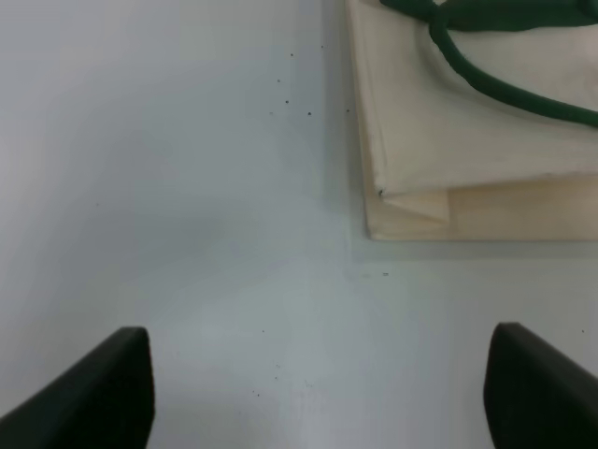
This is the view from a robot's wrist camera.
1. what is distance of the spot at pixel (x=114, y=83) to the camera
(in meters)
roughly 0.498 meters
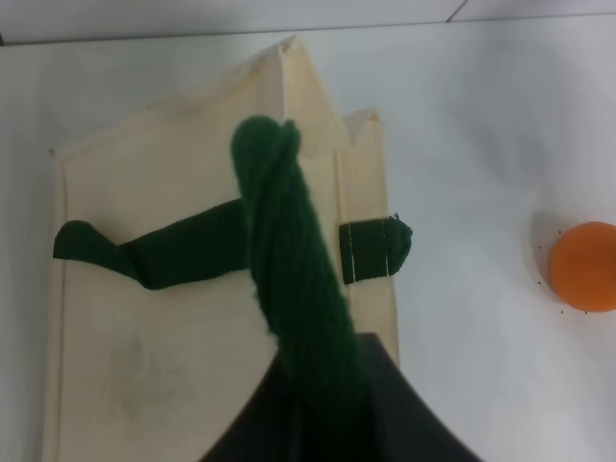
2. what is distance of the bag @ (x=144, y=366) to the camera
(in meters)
roughly 0.399 meters
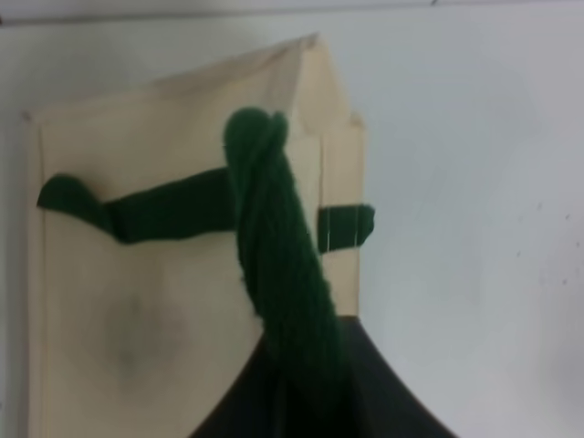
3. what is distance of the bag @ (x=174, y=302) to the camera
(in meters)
roughly 0.399 meters
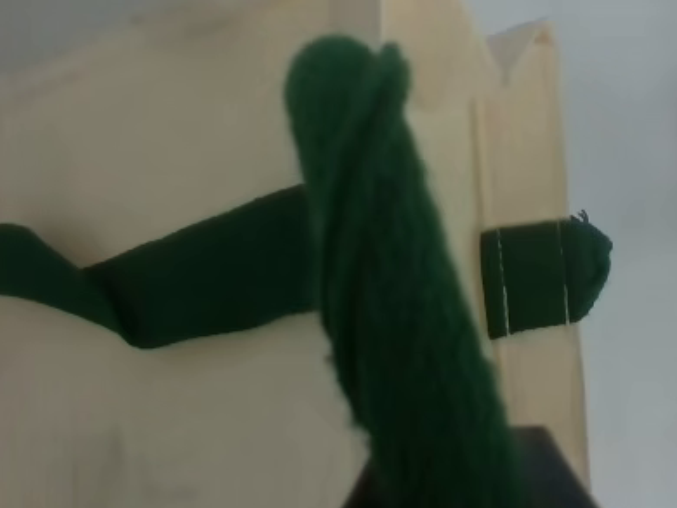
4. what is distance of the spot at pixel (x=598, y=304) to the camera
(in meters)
roughly 0.508 meters
